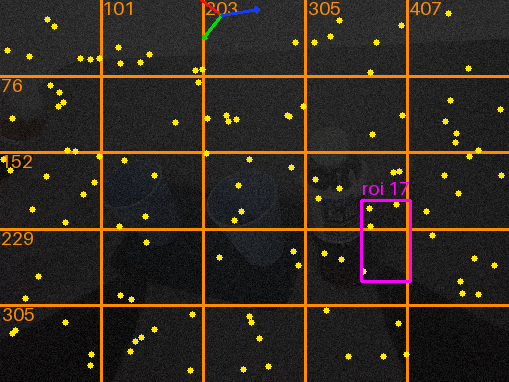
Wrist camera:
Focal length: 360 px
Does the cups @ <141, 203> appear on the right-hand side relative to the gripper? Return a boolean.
false

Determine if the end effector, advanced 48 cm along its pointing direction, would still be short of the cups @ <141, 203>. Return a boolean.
false

